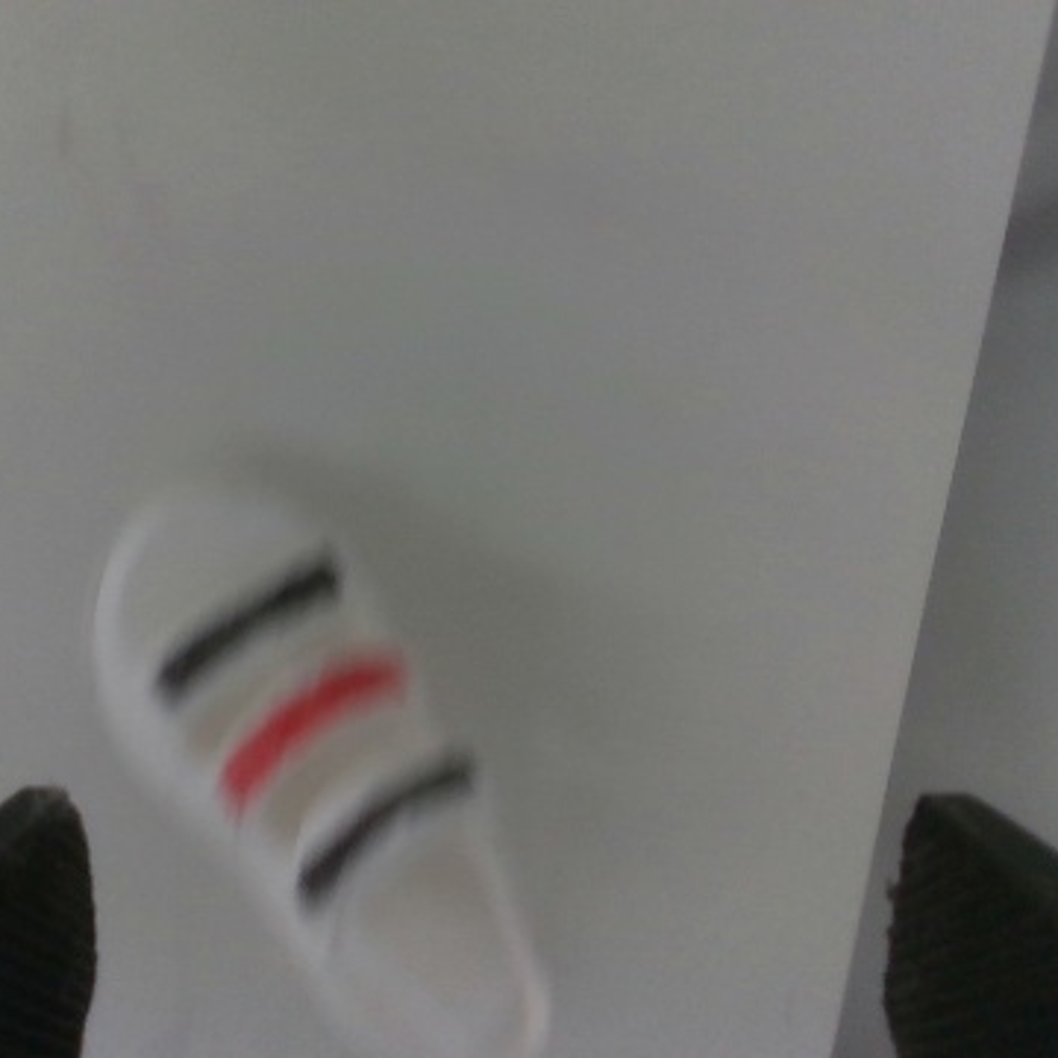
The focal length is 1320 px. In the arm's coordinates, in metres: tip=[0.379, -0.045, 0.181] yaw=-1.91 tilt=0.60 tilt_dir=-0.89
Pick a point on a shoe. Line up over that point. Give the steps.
Shoe: at (310, 756)
Where the gripper would land: (218, 812)
Error right in the picture: about 0.013 m
Error up in the picture: about 0.010 m
Picture right, in the arm's axes = (cos(yaw), sin(yaw)) = (cos(-1.91), sin(-1.91)) = (-0.333, -0.943)
Picture up, in the arm's axes = (-sin(yaw), cos(yaw)) = (0.943, -0.333)
Move = error right * picture right + error up * picture up = 0.013 * (-0.333, -0.943) + 0.010 * (0.943, -0.333) = (0.005, -0.016) m
Target = tip + move = (0.379, -0.045) + (0.005, -0.016) = (0.384, -0.061) m
Length of the move = sqrt(0.005^2 + (-0.016)^2) = 0.017 m
Lined up already (within 0.02 m)? 0.017 < 0.02, so yes
